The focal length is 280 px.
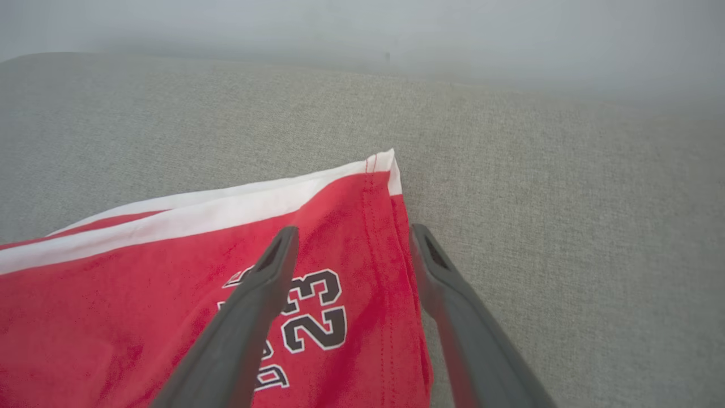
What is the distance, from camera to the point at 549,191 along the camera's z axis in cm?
17.4

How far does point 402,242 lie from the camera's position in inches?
6.50

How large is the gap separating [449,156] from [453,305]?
0.14 m

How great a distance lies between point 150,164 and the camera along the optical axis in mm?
227

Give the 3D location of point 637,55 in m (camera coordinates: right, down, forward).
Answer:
(0.273, -0.169, 0.260)

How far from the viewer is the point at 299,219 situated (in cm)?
16.9

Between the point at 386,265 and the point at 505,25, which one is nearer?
the point at 386,265

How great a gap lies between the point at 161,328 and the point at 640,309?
0.27 meters

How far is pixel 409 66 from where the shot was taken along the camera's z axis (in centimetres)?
35.0

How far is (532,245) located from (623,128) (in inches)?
4.62

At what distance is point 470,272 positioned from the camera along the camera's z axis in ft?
0.53

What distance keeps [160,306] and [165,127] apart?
16.9 centimetres

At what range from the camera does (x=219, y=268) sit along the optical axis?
0.552ft

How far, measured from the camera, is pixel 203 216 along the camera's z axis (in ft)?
0.59

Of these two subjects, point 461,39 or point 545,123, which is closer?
point 545,123

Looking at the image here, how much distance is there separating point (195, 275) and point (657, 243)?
0.901 feet

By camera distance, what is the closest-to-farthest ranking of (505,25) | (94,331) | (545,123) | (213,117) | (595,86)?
(94,331), (545,123), (213,117), (505,25), (595,86)

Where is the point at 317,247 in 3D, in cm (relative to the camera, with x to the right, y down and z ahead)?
(-2.6, 1.3, 15.7)

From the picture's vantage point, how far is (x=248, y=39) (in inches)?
14.76

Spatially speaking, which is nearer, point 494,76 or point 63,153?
point 63,153

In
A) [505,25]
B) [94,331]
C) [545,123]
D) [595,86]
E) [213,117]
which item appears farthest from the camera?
[595,86]

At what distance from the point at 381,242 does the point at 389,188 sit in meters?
0.04

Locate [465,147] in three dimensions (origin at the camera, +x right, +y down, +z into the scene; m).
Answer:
(0.072, -0.055, 0.195)
